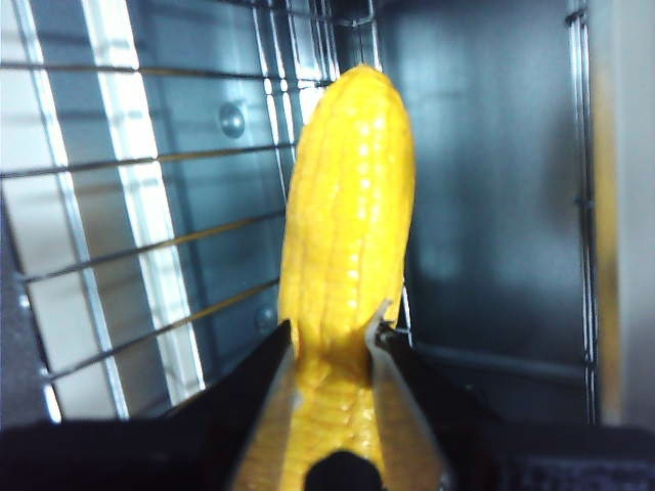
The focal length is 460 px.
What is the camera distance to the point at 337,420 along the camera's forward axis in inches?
4.79

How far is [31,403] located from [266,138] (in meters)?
0.16

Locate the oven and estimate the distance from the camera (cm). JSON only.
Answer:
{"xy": [491, 183], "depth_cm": 25.4}

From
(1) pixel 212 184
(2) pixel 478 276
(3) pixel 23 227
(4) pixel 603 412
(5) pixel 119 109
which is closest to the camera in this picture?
(4) pixel 603 412

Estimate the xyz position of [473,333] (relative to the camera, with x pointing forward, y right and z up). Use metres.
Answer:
(0.285, 0.085, -0.056)

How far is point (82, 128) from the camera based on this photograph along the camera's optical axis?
186 mm

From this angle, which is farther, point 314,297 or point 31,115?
point 31,115

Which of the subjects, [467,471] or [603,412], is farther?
[603,412]

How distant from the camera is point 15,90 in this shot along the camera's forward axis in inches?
6.62

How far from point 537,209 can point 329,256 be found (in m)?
0.17

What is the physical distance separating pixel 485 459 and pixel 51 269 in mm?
178

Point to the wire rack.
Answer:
(155, 246)

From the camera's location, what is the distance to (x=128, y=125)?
0.20 metres

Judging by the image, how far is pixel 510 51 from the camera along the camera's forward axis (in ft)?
0.77

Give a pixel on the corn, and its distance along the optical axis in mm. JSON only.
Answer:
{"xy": [351, 224], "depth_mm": 120}

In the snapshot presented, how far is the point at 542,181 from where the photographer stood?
0.791ft

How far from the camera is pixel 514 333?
0.895 ft

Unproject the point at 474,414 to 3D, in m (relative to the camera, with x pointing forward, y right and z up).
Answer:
(0.084, 0.025, -0.031)

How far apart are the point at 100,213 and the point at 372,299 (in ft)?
0.44

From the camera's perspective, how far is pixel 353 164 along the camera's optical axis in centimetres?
12.0
